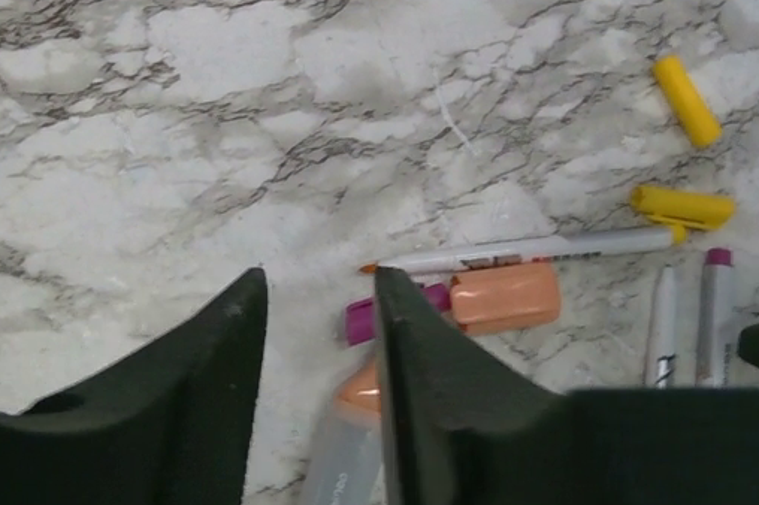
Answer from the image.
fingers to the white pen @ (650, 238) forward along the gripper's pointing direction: 7.3 centimeters
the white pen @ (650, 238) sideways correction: right: 12.9 centimeters
